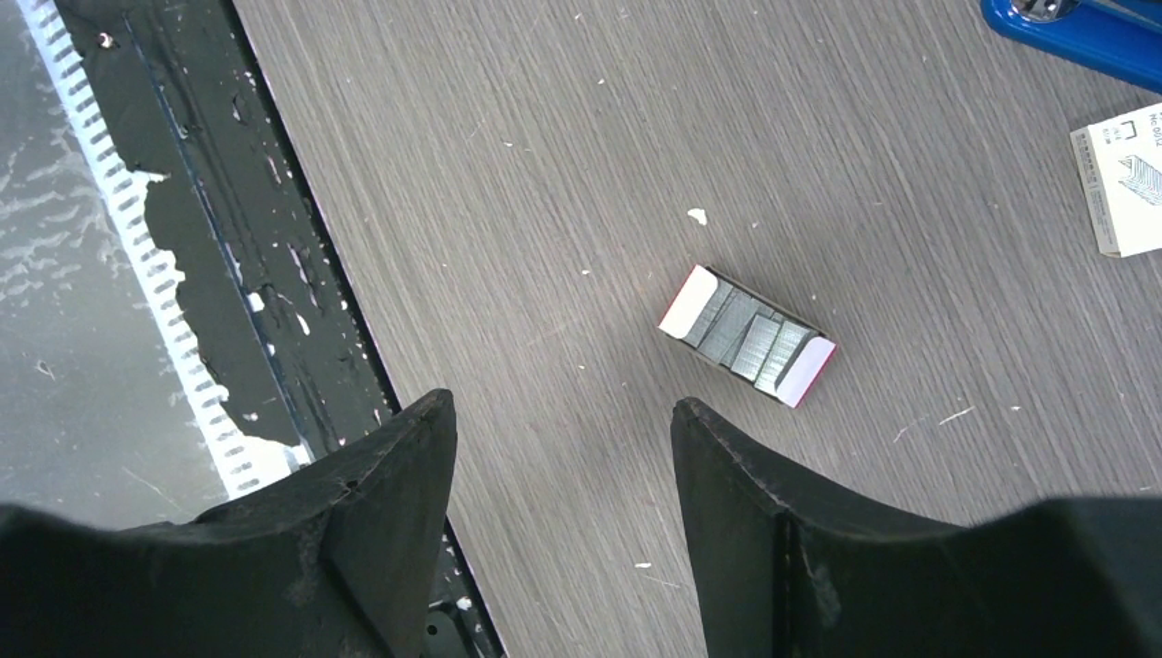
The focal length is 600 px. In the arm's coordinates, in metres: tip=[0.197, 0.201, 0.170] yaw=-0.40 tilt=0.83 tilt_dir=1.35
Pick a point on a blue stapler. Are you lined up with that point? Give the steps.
Blue stapler: at (1103, 33)
Spot straight below the gripper: (625, 353)
Error right in the picture: about 0.197 m
Error up in the picture: about 0.137 m
Picture right, in the arm's axes = (cos(yaw), sin(yaw)) = (cos(-0.40), sin(-0.40)) = (0.921, -0.389)
Picture up, in the arm's axes = (-sin(yaw), cos(yaw)) = (0.389, 0.921)
Move = error right * picture right + error up * picture up = 0.197 * (0.921, -0.389) + 0.137 * (0.389, 0.921) = (0.235, 0.050) m
New position = tip + move = (0.197, 0.201) + (0.235, 0.050) = (0.432, 0.251) m
Length of the move = sqrt(0.235^2 + 0.050^2) = 0.240 m
Lined up (within 0.02 m)? 0.240 >= 0.02, so no
